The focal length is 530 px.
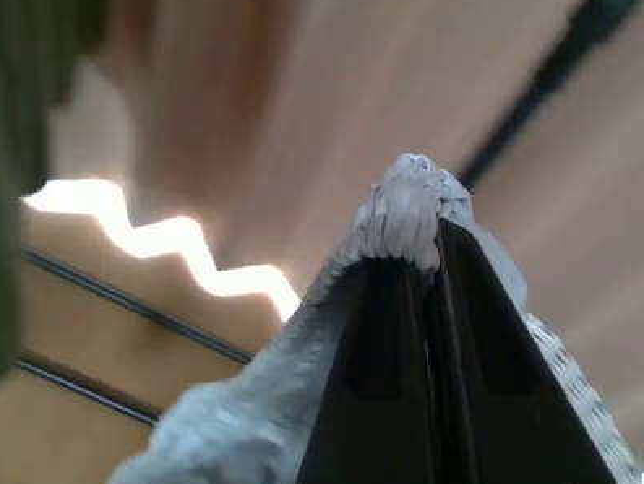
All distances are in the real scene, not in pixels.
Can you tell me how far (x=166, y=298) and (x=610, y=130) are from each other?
0.729 metres

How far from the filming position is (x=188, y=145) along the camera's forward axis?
829 mm

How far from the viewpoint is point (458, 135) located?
0.673m

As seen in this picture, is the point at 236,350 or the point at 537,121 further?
the point at 236,350

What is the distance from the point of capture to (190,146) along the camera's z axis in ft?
2.726

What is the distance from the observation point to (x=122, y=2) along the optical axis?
694mm

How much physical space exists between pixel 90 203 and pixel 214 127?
32.2 centimetres

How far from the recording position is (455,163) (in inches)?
27.57

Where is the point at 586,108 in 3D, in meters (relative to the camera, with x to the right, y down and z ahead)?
(0.320, -0.163, 0.606)

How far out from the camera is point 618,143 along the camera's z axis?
0.628 m

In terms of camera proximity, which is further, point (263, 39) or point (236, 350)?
point (236, 350)

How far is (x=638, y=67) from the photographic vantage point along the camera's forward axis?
557 mm

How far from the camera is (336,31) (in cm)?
62.6

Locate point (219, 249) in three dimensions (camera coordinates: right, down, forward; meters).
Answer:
(-0.183, 0.014, 0.989)

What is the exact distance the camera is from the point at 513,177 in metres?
0.707

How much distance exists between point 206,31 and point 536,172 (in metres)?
0.465

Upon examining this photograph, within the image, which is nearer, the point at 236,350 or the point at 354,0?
the point at 354,0

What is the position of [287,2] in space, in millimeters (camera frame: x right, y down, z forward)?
(-37, -275, 618)

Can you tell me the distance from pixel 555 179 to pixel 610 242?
0.479 feet

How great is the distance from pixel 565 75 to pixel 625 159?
0.158m

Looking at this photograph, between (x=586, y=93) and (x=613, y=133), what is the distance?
0.072 metres
